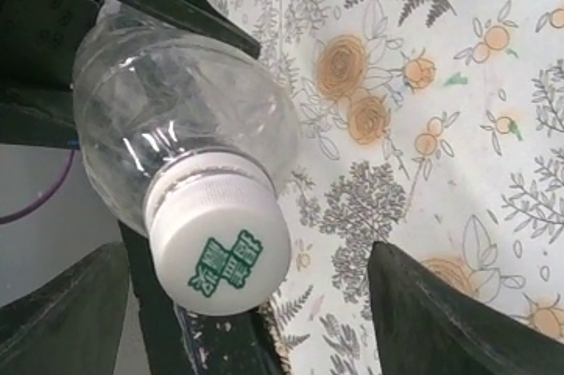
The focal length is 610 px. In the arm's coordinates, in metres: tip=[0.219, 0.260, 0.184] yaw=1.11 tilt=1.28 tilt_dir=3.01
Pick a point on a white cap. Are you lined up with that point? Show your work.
White cap: pixel (220, 246)
Going straight down, the gripper lands at: (248, 255)
Error right in the picture ≈ 0.013 m (measured in the arm's xy plane; from this camera angle, the point appears left of the landing spot)
Error up in the picture ≈ -0.001 m
Picture right, in the arm's axes = (cos(yaw), sin(yaw)) = (cos(1.11), sin(1.11)) = (0.445, 0.896)
Picture up, in the arm's axes = (-sin(yaw), cos(yaw)) = (-0.896, 0.445)
Move = error right × picture right + error up × picture up = 0.013 × (0.445, 0.896) + (-0.001) × (-0.896, 0.445) = (0.007, 0.011) m
Goal = tip + move = (0.219, 0.260) + (0.007, 0.011) = (0.226, 0.271) m
Length of the move = √(0.007² + 0.011²) = 0.013 m
Lined up (within 0.02 m)? 0.013 < 0.02, so yes
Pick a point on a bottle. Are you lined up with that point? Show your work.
Bottle: pixel (186, 123)
Going straight down, the gripper lands at: (248, 255)
Error right in the picture ≈ -0.008 m
Error up in the picture ≈ 0.033 m
Picture right, in the arm's axes = (cos(yaw), sin(yaw)) = (cos(1.11), sin(1.11)) = (0.445, 0.896)
Picture up, in the arm's axes = (-sin(yaw), cos(yaw)) = (-0.896, 0.445)
Move = error right × picture right + error up × picture up = -0.008 × (0.445, 0.896) + 0.033 × (-0.896, 0.445) = (-0.033, 0.008) m
Goal = tip + move = (0.219, 0.260) + (-0.033, 0.008) = (0.186, 0.268) m
Length of the move = √((-0.033)² + 0.008²) = 0.034 m
Lined up (within 0.02 m)? 0.034 ≥ 0.02, so no
